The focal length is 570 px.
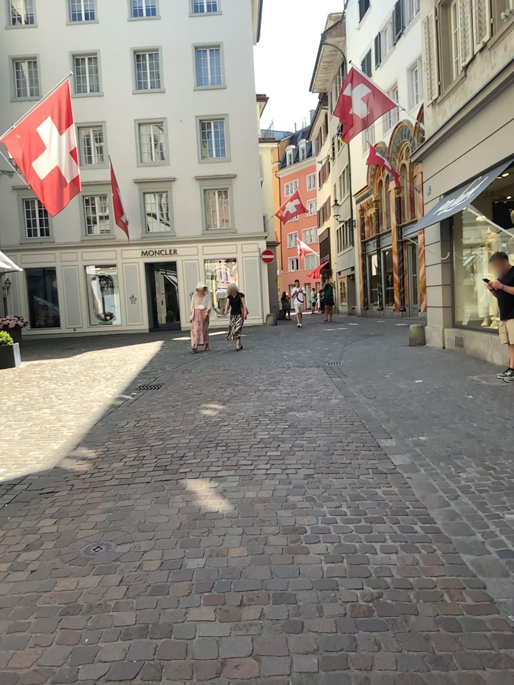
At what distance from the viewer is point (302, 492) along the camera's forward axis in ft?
12.1

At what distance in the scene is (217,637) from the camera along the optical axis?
7.09 feet

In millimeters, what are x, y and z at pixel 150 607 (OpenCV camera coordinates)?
(-452, 1117, 2391)

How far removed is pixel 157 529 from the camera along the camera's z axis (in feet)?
10.4

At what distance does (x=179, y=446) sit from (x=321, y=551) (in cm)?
226

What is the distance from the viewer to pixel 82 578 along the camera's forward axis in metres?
2.69

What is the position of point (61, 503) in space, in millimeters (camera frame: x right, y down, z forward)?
(-1282, 1062, 3730)

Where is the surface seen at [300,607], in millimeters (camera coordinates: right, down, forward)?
(171, 1094, 2342)

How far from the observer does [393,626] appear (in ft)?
7.27

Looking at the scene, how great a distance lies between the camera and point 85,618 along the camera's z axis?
2352 millimetres

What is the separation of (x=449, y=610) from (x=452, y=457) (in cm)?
209

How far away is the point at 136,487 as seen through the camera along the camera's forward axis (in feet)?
12.9

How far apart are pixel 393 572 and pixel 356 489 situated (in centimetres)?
110

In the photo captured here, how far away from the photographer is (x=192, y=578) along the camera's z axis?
2609mm

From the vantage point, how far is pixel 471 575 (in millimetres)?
2592
